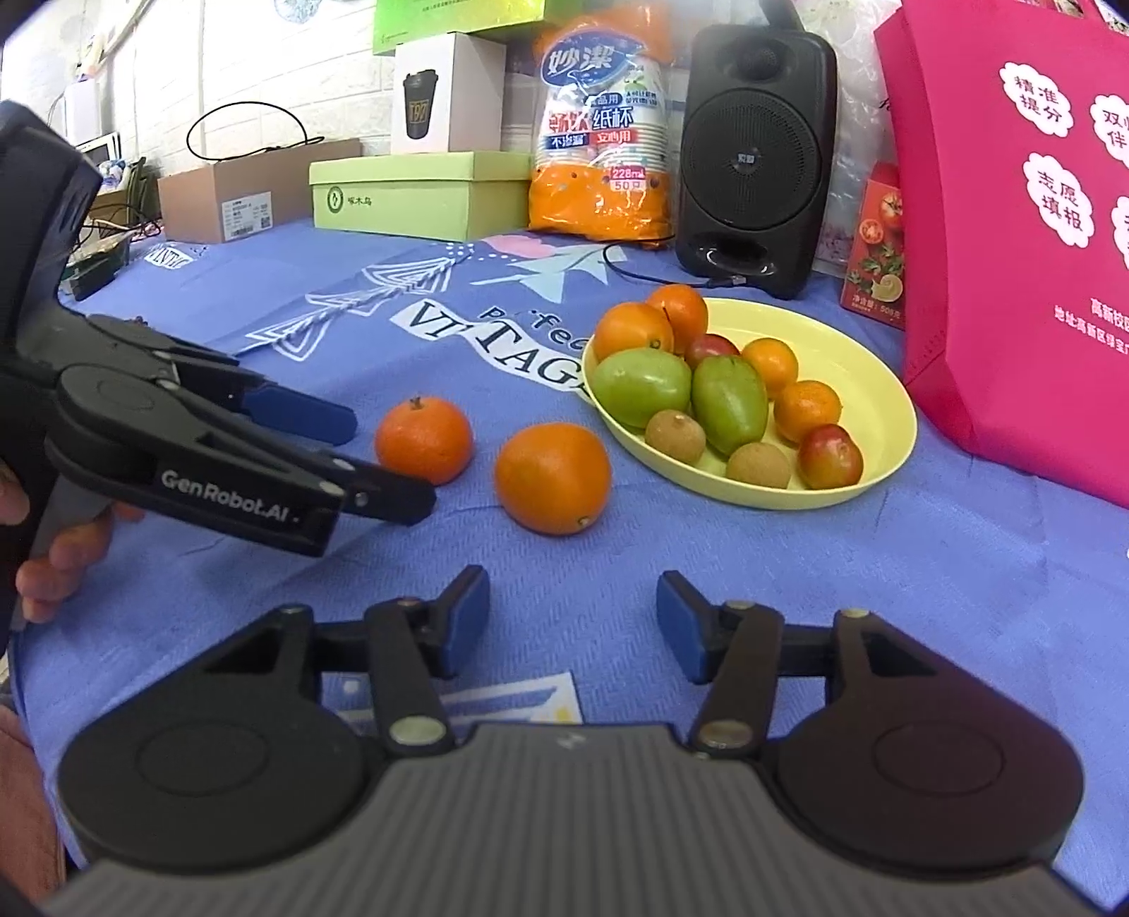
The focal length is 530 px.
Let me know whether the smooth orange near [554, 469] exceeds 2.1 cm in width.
yes
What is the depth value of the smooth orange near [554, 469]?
roughly 17.9 cm
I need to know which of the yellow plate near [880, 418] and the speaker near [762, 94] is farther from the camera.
the speaker
